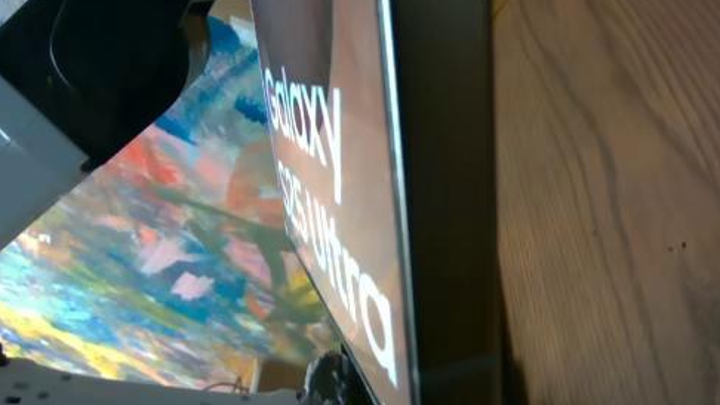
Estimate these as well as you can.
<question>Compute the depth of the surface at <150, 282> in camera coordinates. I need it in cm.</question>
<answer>122.4 centimetres, roughly.</answer>
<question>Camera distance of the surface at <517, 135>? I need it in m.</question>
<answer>0.505 metres, roughly.</answer>
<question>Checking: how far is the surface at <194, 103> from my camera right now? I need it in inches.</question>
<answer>The depth is 32.3 inches.</answer>
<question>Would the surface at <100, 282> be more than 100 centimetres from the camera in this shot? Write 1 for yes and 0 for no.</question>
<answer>1</answer>
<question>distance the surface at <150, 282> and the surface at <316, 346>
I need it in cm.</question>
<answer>49.7 centimetres</answer>
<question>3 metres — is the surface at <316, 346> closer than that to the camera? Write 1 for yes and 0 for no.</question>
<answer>1</answer>
